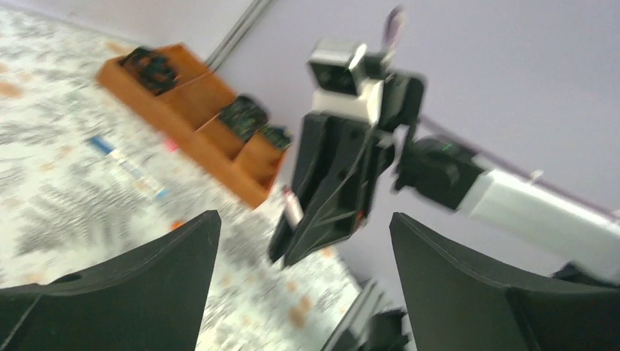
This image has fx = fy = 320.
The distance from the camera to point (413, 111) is 0.316 m.
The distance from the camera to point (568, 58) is 0.570 m.
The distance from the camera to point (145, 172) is 0.471 m.
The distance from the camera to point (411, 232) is 0.122 m.
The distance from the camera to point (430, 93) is 0.680 m.
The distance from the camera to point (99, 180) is 0.406 m.
